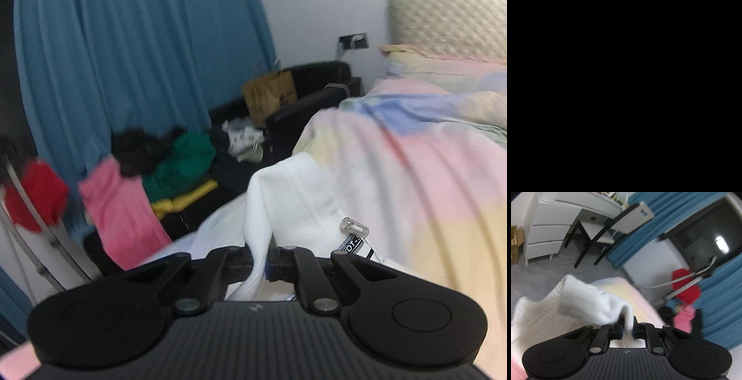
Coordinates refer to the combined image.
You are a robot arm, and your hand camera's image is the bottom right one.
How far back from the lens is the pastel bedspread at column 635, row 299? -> 16.9 inches
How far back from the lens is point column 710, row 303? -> 50.3 inches
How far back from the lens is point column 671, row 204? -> 41.3 inches
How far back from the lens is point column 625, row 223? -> 34.4 inches
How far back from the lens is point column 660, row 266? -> 60.8 inches
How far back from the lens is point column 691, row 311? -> 49.1 inches
